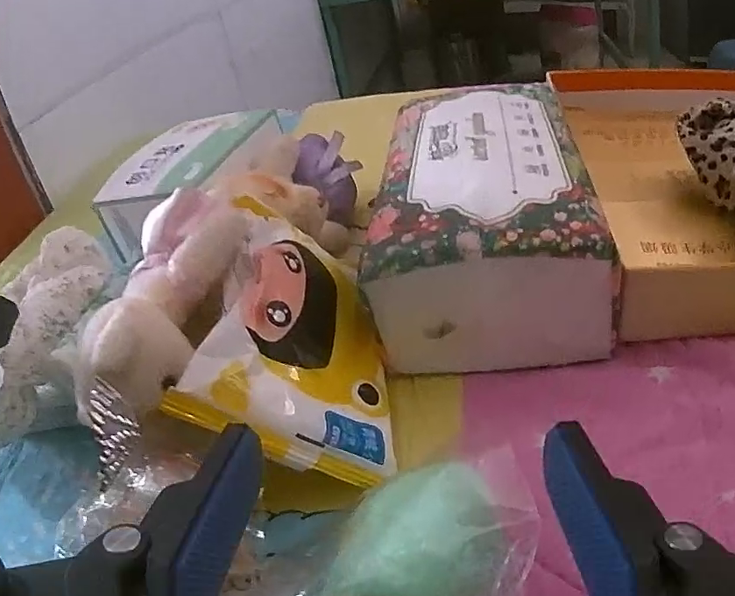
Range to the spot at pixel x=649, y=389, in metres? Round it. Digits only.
0.17
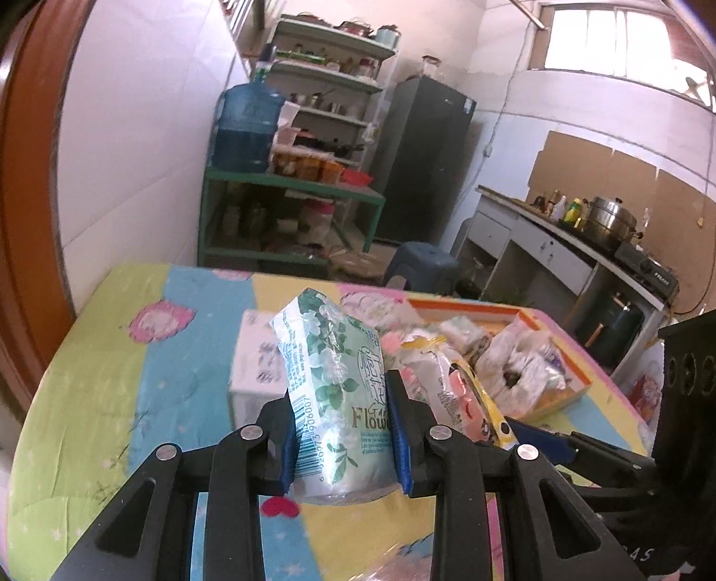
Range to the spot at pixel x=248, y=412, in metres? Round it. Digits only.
0.18
